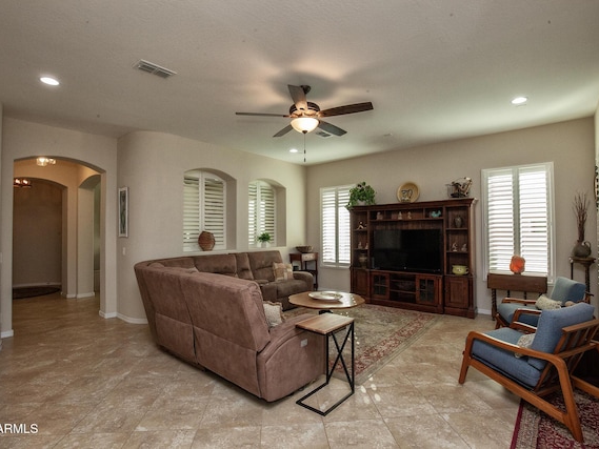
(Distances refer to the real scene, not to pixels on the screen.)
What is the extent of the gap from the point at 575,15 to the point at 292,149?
4.38 m

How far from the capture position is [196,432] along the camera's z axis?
2.26 meters

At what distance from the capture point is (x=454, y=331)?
14.5 ft

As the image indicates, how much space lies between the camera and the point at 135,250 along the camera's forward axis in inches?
196

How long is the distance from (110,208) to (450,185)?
19.2ft

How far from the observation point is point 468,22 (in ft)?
8.01

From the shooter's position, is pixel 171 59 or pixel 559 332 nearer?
pixel 559 332

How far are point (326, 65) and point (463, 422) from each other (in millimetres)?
3195

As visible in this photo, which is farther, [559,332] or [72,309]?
[72,309]

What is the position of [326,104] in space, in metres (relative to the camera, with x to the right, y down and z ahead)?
(0.34, -1.50, 4.00)

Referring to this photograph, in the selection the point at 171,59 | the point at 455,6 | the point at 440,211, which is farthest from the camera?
the point at 440,211

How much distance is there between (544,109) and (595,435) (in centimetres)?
380

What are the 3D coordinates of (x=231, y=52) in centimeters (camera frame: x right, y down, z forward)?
(-60, -151, 280)

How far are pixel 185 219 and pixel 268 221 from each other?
2.01 m

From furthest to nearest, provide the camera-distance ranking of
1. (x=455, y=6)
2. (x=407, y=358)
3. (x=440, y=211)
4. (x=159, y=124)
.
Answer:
(x=440, y=211), (x=159, y=124), (x=407, y=358), (x=455, y=6)

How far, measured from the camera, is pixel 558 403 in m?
2.63

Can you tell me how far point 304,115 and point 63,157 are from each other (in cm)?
397

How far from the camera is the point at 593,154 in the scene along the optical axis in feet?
14.8

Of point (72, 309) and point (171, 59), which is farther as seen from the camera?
point (72, 309)

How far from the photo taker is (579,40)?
2.68 meters

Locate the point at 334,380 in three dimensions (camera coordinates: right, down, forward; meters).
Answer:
(0.33, 1.48, 3.04)

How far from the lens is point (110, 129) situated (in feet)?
16.2

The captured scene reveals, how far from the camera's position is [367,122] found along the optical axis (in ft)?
15.3
